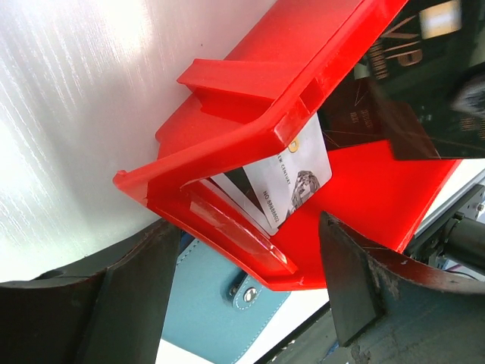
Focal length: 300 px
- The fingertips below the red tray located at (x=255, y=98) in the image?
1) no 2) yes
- 2) yes
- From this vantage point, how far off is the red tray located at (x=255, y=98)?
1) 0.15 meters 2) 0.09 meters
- 2) 0.09 meters
